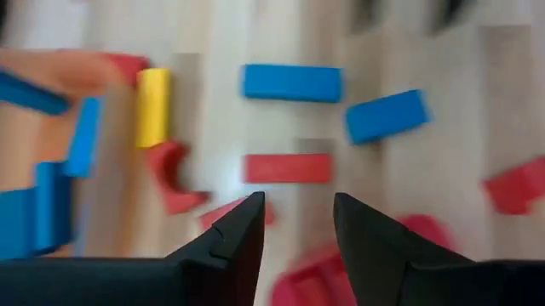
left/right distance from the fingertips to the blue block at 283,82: 0.3 centimeters left
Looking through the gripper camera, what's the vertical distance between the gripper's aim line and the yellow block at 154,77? 3.6 centimeters up
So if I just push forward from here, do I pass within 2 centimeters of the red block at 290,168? No
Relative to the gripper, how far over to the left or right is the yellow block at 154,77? 12.3 centimeters left
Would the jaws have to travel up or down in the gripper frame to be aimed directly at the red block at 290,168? Down
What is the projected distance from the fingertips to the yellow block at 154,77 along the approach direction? 16.8 centimeters
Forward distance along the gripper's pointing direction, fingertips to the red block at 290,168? 12.3 centimeters
